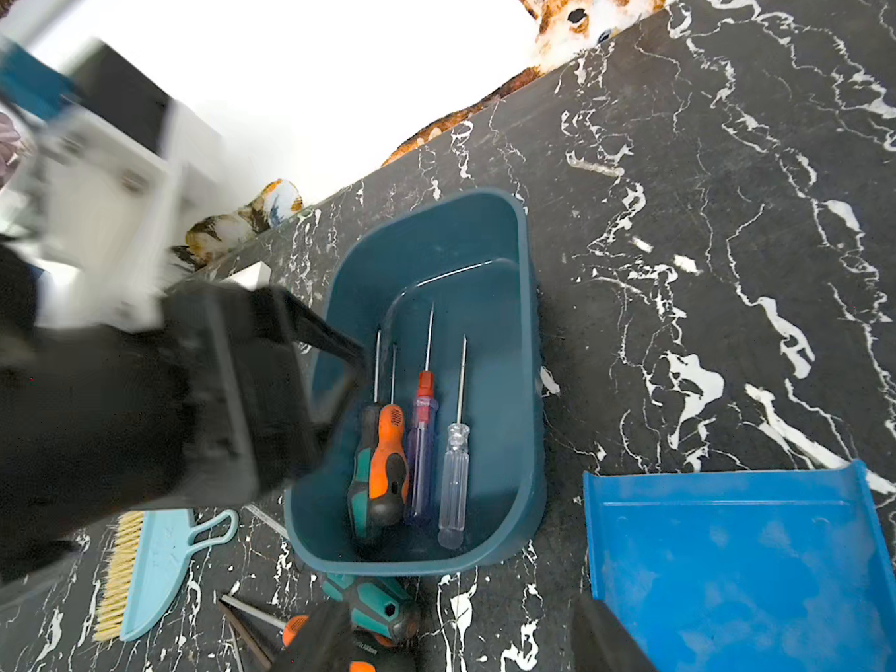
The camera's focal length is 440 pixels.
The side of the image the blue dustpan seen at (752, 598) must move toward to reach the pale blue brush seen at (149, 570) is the left.
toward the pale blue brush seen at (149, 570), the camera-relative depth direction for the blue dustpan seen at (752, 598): farther
